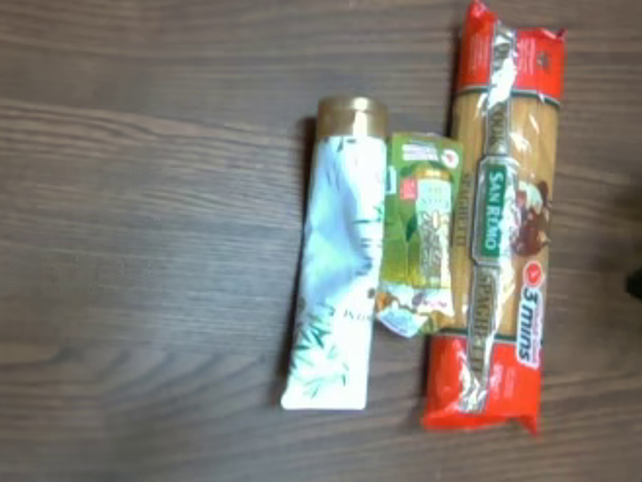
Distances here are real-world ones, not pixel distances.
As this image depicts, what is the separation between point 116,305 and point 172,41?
190 millimetres

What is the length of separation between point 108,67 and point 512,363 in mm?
348

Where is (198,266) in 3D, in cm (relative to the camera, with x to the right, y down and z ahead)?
(-8.6, 1.8, 43.6)

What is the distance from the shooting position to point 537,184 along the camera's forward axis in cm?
46.9

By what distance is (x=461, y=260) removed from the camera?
17.99 inches

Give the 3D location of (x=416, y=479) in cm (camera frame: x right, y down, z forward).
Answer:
(6.9, 17.4, 45.9)

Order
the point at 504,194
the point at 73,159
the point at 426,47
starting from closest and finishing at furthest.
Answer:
1. the point at 73,159
2. the point at 504,194
3. the point at 426,47

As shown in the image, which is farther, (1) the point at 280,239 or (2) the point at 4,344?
(1) the point at 280,239

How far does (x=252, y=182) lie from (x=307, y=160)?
4.4 centimetres

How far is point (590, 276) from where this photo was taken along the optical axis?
1.695 feet

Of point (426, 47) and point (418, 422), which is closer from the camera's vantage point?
point (418, 422)

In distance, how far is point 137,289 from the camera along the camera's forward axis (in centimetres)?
42.4

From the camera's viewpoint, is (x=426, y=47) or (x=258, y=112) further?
(x=426, y=47)

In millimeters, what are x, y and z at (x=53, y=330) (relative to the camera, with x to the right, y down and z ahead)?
(-176, 59, 407)

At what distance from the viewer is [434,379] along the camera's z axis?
45.0 cm

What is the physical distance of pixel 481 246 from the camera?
18.00 inches

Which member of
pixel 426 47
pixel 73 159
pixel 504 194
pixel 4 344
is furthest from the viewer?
pixel 426 47

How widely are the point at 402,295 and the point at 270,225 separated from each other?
0.11 meters

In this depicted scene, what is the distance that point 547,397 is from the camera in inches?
19.45

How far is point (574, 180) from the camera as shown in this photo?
1.718ft

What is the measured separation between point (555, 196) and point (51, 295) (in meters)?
0.39

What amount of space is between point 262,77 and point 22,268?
8.43 inches

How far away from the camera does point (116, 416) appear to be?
16.16 inches
